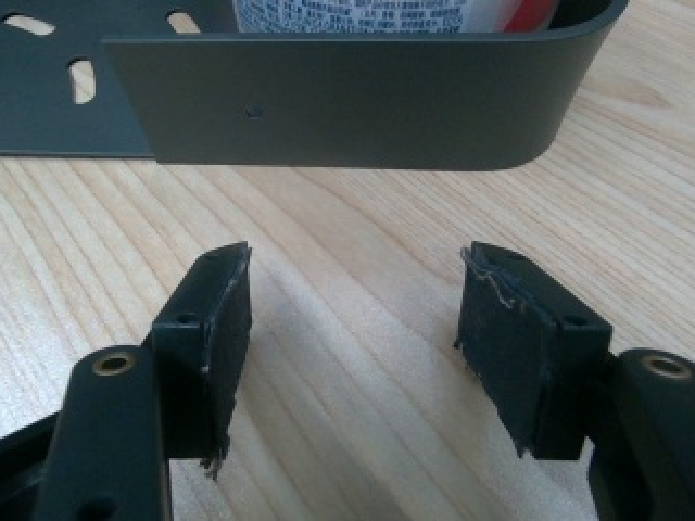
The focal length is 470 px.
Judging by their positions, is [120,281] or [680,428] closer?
[680,428]

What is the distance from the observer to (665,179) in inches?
5.38

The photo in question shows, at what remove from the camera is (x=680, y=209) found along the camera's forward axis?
0.13m

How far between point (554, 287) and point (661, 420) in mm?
24

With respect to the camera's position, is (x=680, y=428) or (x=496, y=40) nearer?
(x=680, y=428)

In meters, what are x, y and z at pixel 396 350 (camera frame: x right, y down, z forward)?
(0.011, 0.021, 0.109)

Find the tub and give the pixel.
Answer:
(350, 11)

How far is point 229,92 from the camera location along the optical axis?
0.11 metres

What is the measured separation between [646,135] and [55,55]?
19.5 cm

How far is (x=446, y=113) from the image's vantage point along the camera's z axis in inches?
4.68

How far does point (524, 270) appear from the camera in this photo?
0.08 metres

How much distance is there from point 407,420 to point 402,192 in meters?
0.06

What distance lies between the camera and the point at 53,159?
0.449 ft

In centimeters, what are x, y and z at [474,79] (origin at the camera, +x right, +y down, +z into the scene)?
(2.9, -4.2, 11.0)

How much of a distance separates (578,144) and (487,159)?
1.22 inches

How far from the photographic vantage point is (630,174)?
0.450 feet

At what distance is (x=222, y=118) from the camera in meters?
0.12

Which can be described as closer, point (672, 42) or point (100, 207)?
point (100, 207)
